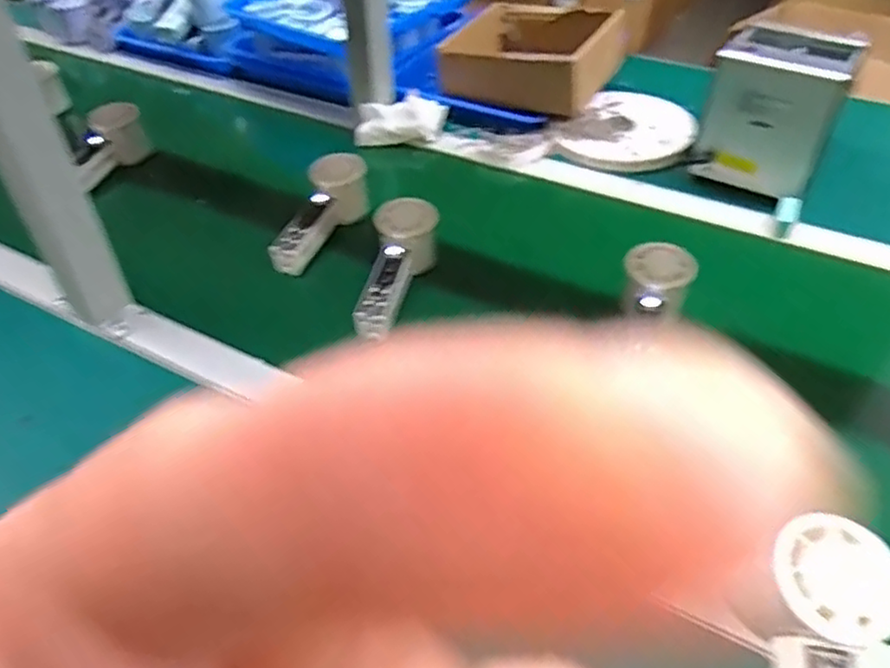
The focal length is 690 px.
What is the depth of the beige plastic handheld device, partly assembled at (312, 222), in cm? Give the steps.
Endpoints: (356, 154), (294, 276)
True span ≈ 14.7 cm
Span in the image = √((356 − 294)² + (276 − 154)²) = 137 px
Depth = focal length × true span ÷ span in the image = 690 × 14.7 ÷ 137 = 74.0 cm
